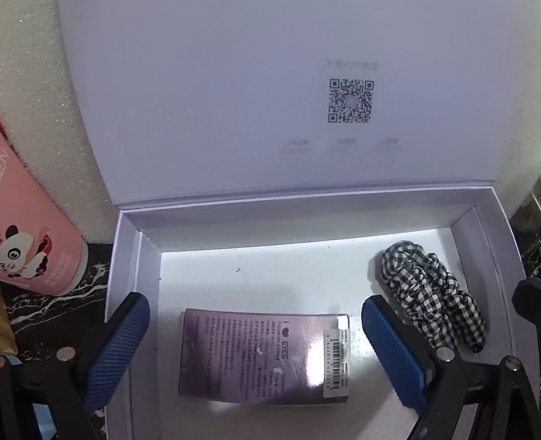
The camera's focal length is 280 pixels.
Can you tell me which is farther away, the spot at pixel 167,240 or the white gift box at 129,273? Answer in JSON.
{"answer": "spot at pixel 167,240"}
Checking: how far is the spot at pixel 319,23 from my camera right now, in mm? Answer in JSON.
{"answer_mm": 79}
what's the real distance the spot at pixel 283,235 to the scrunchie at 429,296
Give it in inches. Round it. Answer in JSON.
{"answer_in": 4}
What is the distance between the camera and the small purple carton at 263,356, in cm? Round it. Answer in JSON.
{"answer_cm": 13}
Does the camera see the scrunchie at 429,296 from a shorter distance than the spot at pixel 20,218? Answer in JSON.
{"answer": false}
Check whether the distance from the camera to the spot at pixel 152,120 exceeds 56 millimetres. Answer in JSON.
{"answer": true}
